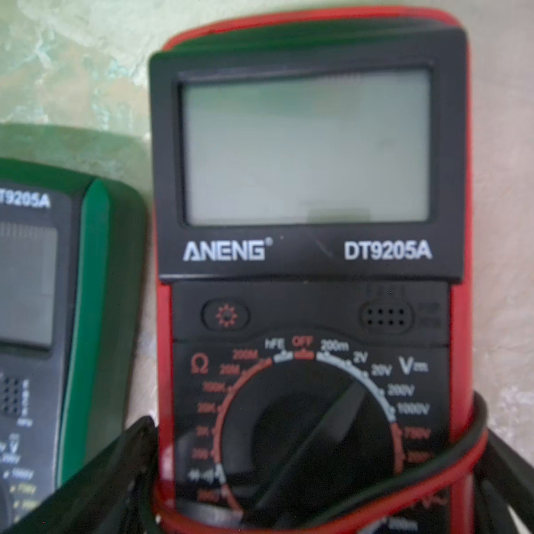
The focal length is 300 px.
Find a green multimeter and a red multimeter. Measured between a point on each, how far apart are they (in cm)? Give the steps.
Green multimeter: at (14, 241), depth ≈ 9.3 cm
Red multimeter: at (310, 110), depth ≈ 7.2 cm
Difference across the image ≈ 9.6 cm
Depth difference = 9.3 − 7.2 = 2.1 cm
Total distance = √(difference across the image² + depth difference²) = √(9.6² + 2.1²) = 9.8 cm
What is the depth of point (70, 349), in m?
0.094
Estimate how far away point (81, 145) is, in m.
0.116
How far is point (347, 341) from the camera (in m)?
0.072
